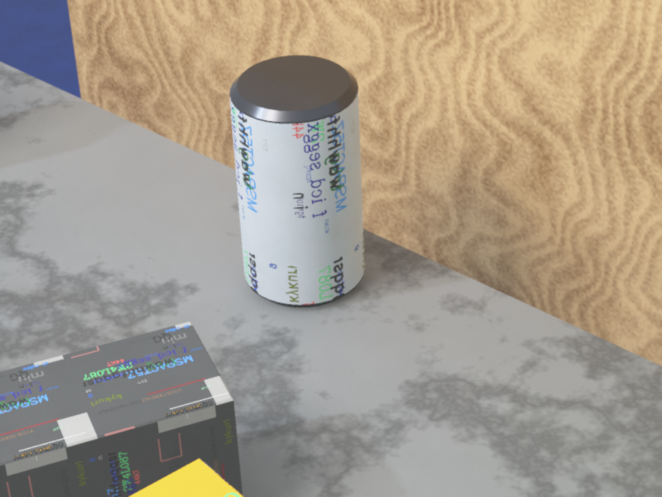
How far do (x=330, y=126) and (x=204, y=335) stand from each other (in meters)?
0.134

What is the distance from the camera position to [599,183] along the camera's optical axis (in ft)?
3.106

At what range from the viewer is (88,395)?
2.483 ft

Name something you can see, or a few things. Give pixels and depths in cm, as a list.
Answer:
- can (299, 179): 87.4 cm

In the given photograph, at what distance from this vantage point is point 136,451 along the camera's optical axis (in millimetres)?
746

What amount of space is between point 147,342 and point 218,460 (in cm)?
6.4

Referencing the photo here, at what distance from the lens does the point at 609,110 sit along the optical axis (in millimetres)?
918

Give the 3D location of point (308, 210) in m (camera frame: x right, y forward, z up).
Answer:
(-0.012, 0.886, 0.019)

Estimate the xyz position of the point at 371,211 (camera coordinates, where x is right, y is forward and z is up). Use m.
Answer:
(0.025, 1.091, 0.023)

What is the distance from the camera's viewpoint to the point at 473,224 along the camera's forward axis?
1.032 m

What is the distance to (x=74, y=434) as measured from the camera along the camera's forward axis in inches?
28.97

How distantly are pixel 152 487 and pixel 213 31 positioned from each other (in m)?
0.585

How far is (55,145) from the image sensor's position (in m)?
1.074

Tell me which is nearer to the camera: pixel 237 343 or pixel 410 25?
pixel 237 343

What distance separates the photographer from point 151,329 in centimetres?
91.5

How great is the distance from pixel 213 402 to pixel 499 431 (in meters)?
0.161

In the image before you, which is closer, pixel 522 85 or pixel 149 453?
pixel 149 453

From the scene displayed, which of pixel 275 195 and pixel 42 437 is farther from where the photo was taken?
pixel 275 195
